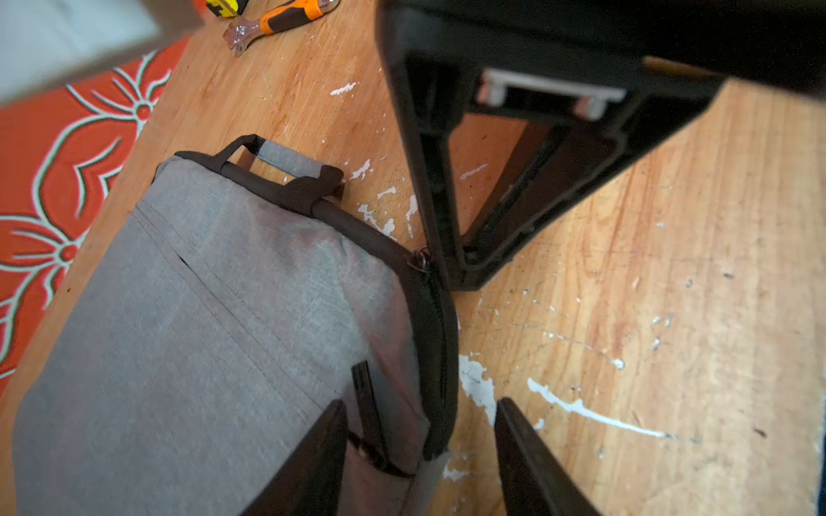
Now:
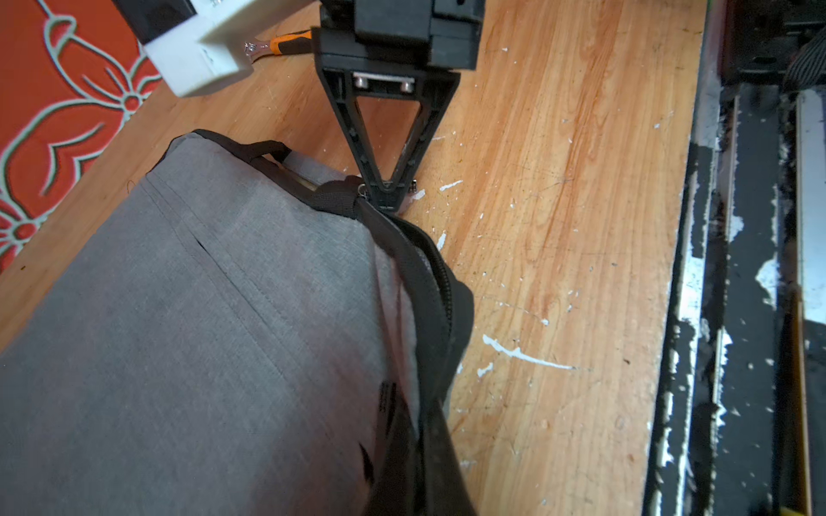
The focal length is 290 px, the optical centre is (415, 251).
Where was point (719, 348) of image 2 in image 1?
out of view
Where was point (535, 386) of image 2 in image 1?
[609, 458]
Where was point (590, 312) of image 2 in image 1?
[690, 351]
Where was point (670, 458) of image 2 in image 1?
out of view
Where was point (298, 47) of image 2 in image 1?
[289, 21]
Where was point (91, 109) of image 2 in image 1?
[107, 125]
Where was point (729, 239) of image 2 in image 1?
out of view
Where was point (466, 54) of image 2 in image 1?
moved
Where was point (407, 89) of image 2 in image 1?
moved
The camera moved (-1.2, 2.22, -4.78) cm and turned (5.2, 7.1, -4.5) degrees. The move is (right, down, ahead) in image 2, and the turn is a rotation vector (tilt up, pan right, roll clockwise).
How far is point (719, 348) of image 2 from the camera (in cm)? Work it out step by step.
In image 1: out of view, so can't triangulate
Estimated depth ≈ 15.0 cm
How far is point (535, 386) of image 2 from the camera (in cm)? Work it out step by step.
In image 1: (609, 458)
Lens distortion: small, but non-square pixels can throw off triangulation
Estimated depth ≈ 16.4 cm
